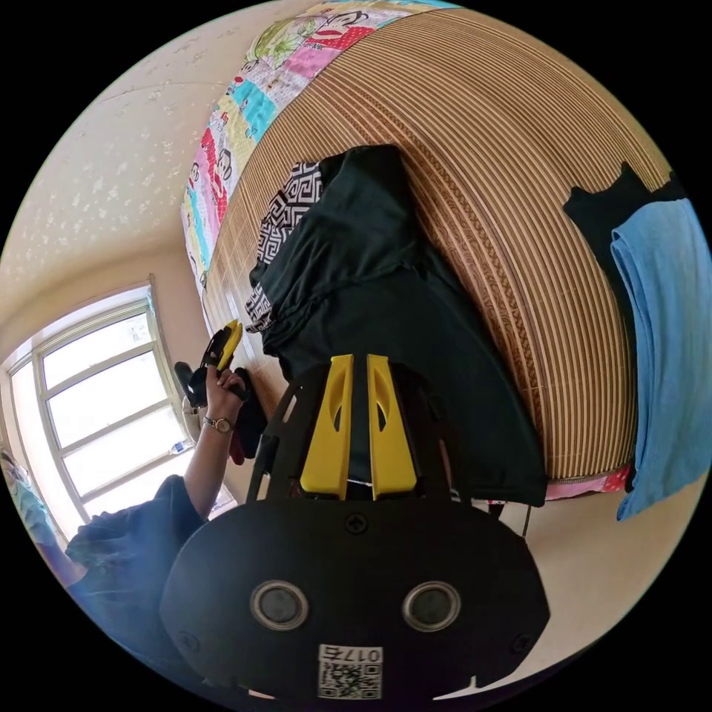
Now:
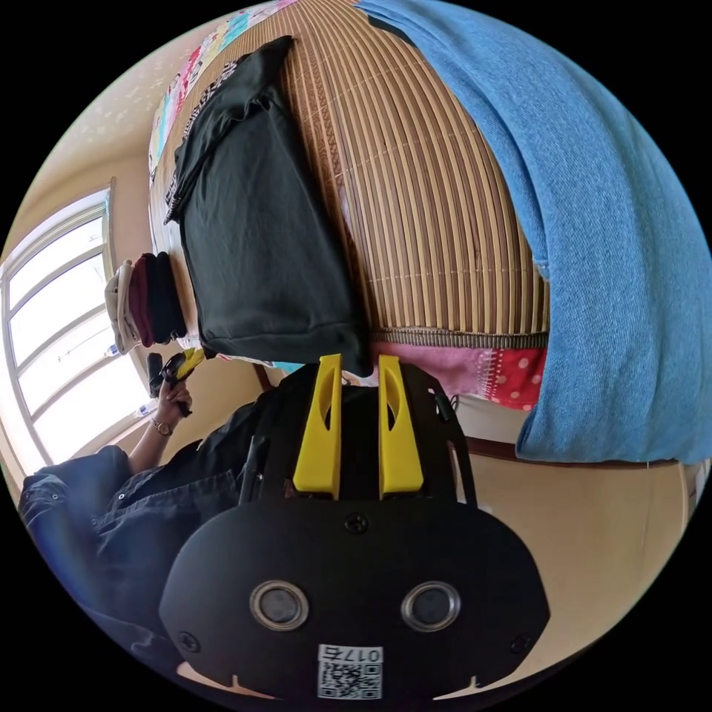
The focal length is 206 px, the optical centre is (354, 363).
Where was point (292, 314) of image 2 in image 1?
[483, 473]
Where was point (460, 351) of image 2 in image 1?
[593, 475]
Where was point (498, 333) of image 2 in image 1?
[611, 463]
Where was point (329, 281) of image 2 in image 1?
[525, 456]
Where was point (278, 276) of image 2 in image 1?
[467, 446]
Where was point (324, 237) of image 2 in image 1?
[526, 432]
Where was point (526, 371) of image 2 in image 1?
[620, 471]
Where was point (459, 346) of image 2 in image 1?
[593, 474]
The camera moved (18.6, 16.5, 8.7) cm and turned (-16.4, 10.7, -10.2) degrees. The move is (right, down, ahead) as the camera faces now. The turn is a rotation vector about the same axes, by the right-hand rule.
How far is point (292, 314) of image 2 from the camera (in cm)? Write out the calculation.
In image 1: (483, 473)
Lens distortion: too large to triangulate
Depth by eye ≈ 22.8 cm
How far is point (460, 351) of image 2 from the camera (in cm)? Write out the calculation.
In image 1: (593, 475)
Lens distortion: too large to triangulate
Depth by eye ≈ 15.0 cm
